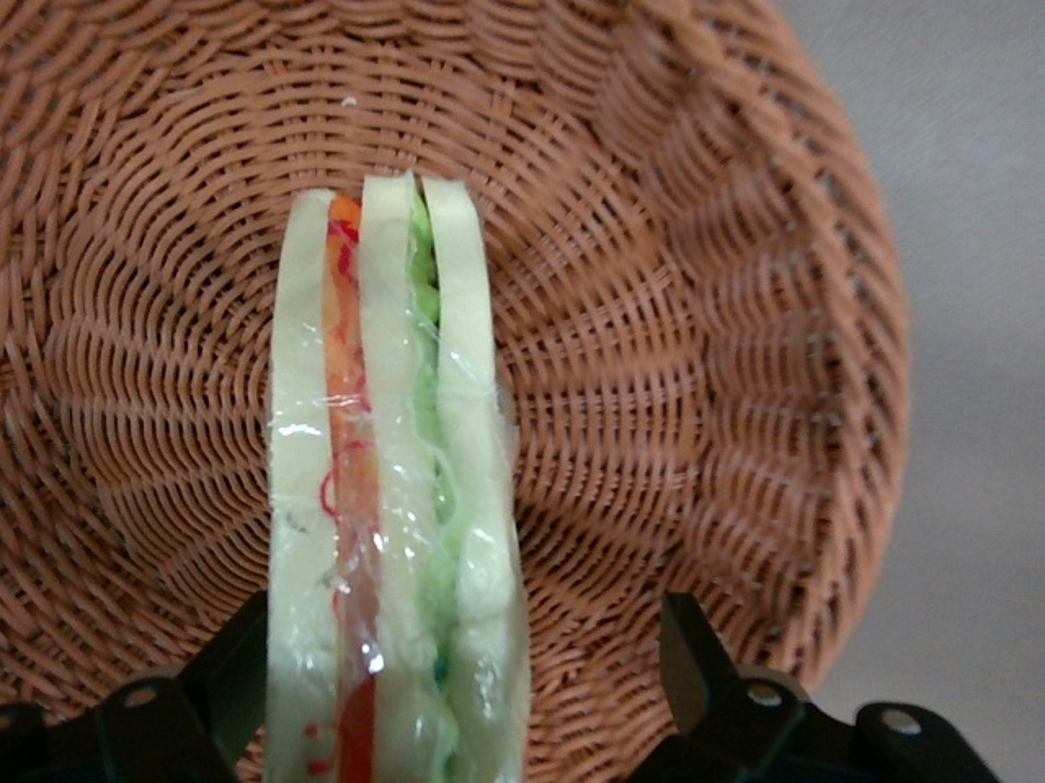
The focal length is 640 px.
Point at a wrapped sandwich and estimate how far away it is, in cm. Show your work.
Pixel: (392, 490)
Edges: (269, 476), (511, 479)
Size in pixels = √((511 − 269)² + (479 − 476)²) = 242 px
True size ≈ 4.9 cm
Distance = focal length × true size / size in pixels = 640 × 4.9 / 242 = 13.0 cm
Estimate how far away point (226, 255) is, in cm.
19.3
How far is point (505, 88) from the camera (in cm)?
17.3
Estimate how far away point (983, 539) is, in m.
0.209
